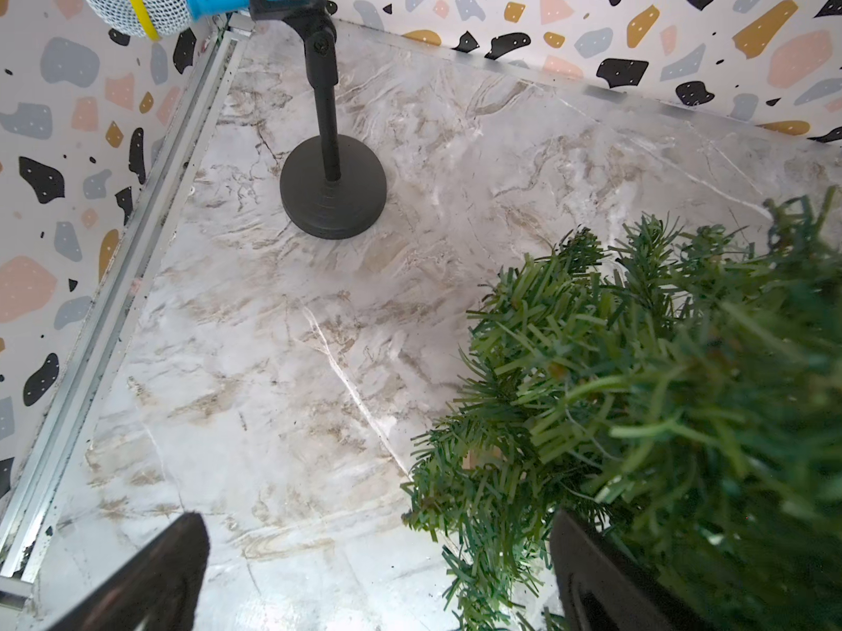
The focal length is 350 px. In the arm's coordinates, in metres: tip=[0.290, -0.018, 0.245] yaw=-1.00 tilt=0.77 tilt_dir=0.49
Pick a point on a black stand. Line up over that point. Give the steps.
Black stand: at (330, 189)
Where the gripper would land: (358, 468)
Gap right in the image ≈ -0.035 m
Gap up in the image ≈ 0.255 m
Image right, in the arm's axes = (cos(yaw), sin(yaw)) = (cos(-1.00), sin(-1.00)) = (0.540, -0.841)
Image up, in the arm's axes = (-sin(yaw), cos(yaw)) = (0.841, 0.540)
Move = gap right × image right + gap up × image up = -0.035 × (0.540, -0.841) + 0.255 × (0.841, 0.540) = (0.196, 0.167) m
Goal = tip + move = (0.290, -0.018) + (0.196, 0.167) = (0.486, 0.149) m
Length of the move = √(0.196² + 0.167²) = 0.257 m
Already lined up (within 0.02 m)? 0.257 ≥ 0.02, so no
